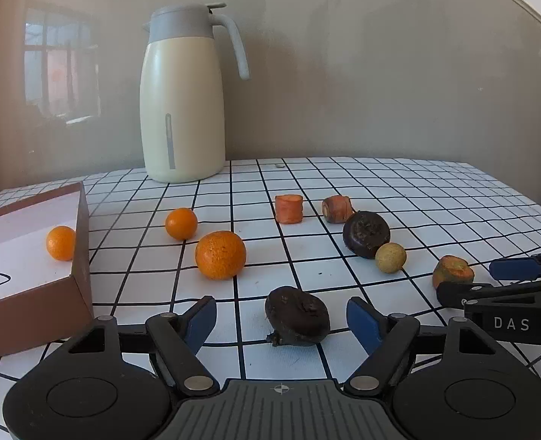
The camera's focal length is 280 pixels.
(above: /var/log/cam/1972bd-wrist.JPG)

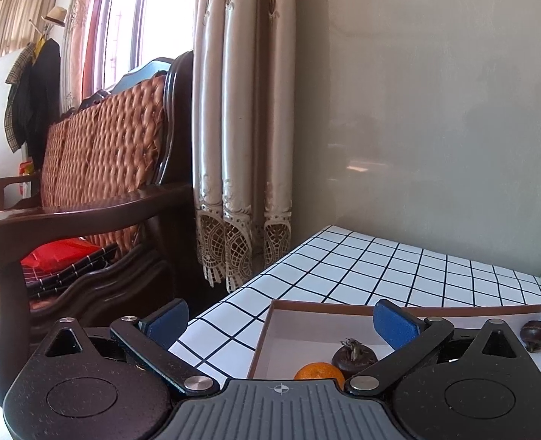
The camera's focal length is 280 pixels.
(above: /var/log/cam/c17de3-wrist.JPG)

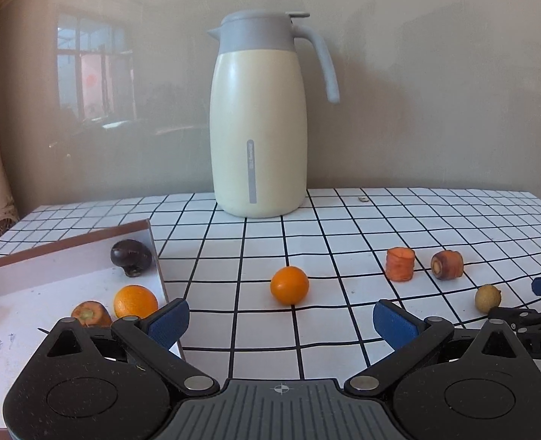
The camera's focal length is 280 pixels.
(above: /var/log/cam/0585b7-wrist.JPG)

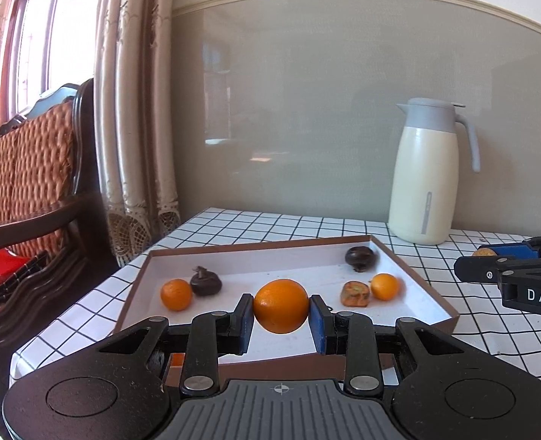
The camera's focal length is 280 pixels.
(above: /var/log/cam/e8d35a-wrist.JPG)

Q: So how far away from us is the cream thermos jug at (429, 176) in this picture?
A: Maybe 44.2 cm.
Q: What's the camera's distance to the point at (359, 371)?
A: I'd say 6.3 cm.
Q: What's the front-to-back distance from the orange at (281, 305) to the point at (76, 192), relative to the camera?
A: The point at (76, 192) sits 51.2 cm further back.
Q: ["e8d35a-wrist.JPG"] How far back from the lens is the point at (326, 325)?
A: Approximately 10.2 cm.
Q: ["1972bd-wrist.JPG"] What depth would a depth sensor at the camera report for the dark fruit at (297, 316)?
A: About 15.1 cm.
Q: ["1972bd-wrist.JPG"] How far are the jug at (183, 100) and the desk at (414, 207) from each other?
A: Best guess: 34.4 cm.
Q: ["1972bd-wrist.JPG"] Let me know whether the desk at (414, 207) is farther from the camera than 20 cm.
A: yes
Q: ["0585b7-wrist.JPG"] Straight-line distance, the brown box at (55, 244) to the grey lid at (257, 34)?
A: Best guess: 32.9 cm.
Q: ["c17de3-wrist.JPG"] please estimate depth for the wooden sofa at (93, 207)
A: I'd say 44.7 cm.
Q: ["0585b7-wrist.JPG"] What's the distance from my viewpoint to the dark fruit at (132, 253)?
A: 24.7 cm or so.
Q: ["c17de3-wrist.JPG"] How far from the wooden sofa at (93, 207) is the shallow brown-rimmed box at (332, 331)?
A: The distance is about 45.2 cm.
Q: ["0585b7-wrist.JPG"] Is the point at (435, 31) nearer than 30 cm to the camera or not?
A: no
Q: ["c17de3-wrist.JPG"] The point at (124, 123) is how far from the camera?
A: Roughly 70.2 cm from the viewpoint.
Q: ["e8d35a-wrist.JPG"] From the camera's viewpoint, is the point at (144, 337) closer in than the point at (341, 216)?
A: yes
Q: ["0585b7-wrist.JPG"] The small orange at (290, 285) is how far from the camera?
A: Approximately 22.0 cm.
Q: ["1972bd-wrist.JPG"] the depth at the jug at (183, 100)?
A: Roughly 35.5 cm from the viewpoint.
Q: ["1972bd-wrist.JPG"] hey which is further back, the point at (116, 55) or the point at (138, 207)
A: the point at (116, 55)
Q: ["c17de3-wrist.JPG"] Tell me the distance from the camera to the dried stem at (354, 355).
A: I'd estimate 20.1 cm.
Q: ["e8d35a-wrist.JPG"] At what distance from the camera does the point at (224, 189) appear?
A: Somewhere near 71.5 cm.
